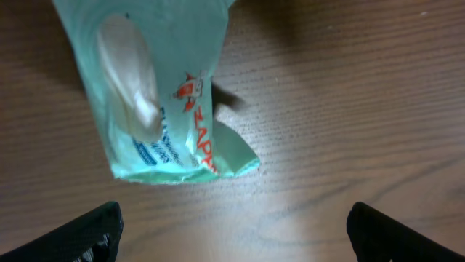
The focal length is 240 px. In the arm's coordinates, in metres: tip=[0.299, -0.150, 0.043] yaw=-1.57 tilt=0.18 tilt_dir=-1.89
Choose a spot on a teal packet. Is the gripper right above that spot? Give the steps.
Teal packet: pixel (147, 42)
Spot straight below the gripper: (217, 144)
Gap right in the image ≈ -0.024 m
Gap up in the image ≈ 0.065 m
Image right, in the arm's axes = (cos(yaw), sin(yaw)) = (cos(-1.57), sin(-1.57)) = (0.001, -1.000)
Image up, in the arm's axes = (-sin(yaw), cos(yaw)) = (1.000, 0.001)
Move = gap right · image right + gap up · image up = -0.024 · (0.001, -1.000) + 0.065 · (1.000, 0.001) = (0.065, 0.024) m
Goal = tip + move = (0.299, -0.150) + (0.065, 0.024) = (0.364, -0.126) m
Length of the move = √(0.065² + 0.024²) = 0.069 m
Lined up (within 0.02 m)? 0.069 ≥ 0.02, so no
